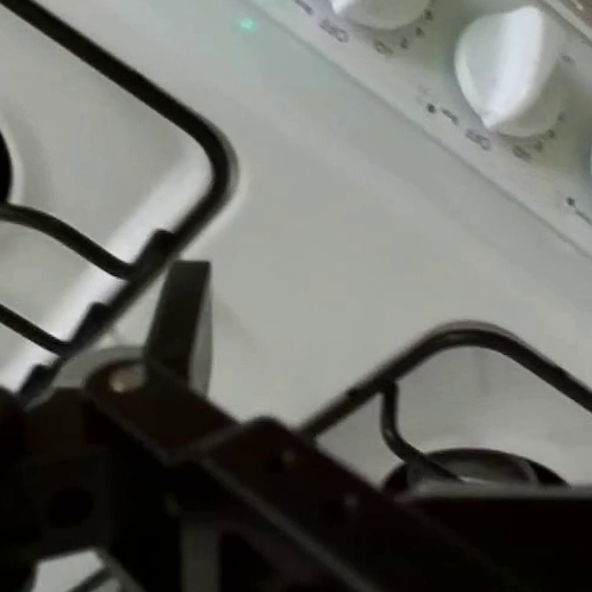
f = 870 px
<question>I'm about to grab the burner knob seen at (511, 44). How wide is it (m)? Reply in plain English.</question>
<answer>The breadth of the burner knob seen at (511, 44) is about 0.038 meters.</answer>
<question>Estimate the camera's range to the burner knob seen at (511, 44). (Unit: m) Reply in plain English.</question>
<answer>The camera depth at the burner knob seen at (511, 44) is 0.326 meters.</answer>
